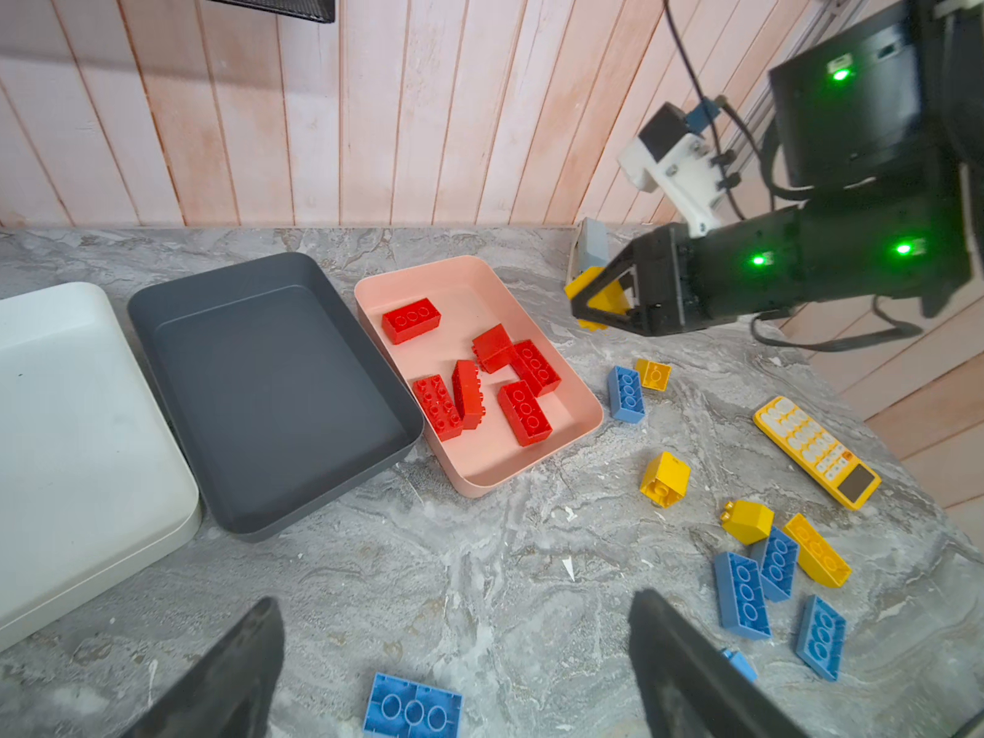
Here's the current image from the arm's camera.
- Which way would a fan aimed from the red lego at column 515, row 398 at the blue brick at column 737, row 572 push the air, left or right as seen by the camera?
- Right.
- Looking through the camera, which side of the blue brick at column 737, row 572 does the red lego at column 515, row 398 not sit on, left or right?
- Right.
